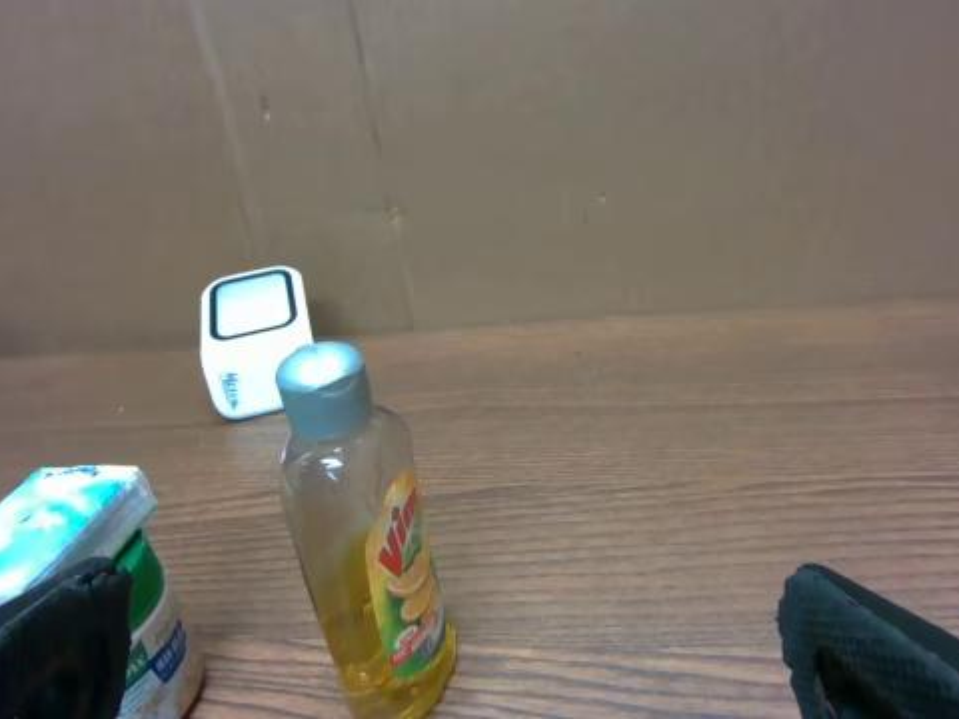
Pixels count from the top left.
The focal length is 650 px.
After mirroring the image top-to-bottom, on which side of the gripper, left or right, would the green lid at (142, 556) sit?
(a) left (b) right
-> a
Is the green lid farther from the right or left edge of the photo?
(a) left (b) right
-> b
